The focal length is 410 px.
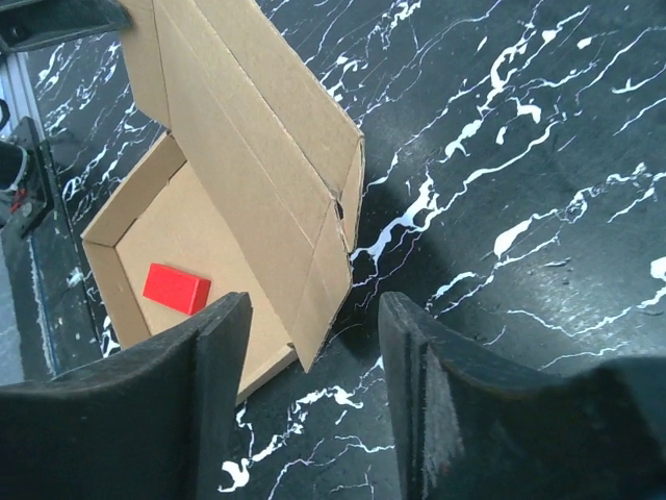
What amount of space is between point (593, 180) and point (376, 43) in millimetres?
186

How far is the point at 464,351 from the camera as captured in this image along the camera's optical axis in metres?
0.086

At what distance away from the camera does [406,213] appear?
266mm

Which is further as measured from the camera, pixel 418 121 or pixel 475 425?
pixel 418 121

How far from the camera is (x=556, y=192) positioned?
0.736ft

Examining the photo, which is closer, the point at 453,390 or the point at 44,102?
the point at 453,390

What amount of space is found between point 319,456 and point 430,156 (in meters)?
0.204

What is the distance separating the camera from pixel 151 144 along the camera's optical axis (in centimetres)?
42.8

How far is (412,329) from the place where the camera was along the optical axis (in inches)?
4.21

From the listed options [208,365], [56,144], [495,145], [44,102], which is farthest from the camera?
[44,102]

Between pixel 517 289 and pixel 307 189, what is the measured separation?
132 mm

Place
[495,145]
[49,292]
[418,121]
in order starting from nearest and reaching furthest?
[495,145] < [418,121] < [49,292]

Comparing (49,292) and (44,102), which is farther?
(44,102)

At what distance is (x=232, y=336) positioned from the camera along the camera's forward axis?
0.124 metres

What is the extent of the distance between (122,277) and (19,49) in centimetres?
19.4

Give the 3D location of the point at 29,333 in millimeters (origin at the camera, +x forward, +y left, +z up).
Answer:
(462, 347, -91)

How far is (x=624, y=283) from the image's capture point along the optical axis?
200 millimetres

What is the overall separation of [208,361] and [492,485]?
0.069 metres

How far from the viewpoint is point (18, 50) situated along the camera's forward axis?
25.4 cm

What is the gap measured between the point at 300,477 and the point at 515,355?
0.155 m

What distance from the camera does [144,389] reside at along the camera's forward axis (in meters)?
0.072

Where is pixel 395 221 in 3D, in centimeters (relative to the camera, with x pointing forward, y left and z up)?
(26.8, -4.1, 2.1)

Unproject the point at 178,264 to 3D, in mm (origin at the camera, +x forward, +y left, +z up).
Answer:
(349, 133, -9)
